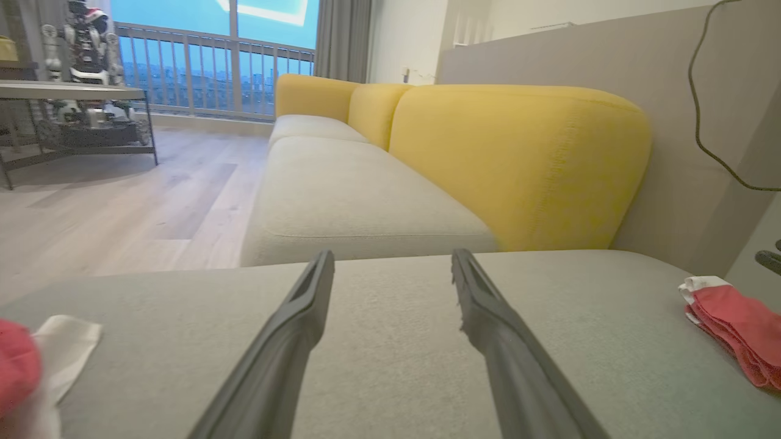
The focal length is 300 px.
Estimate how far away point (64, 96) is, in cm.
130.1
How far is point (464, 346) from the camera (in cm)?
28.7
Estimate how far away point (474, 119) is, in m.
0.90
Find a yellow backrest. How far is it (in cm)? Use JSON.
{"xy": [532, 151], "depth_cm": 67.8}
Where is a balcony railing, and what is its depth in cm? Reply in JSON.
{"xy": [207, 74], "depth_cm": 324.5}
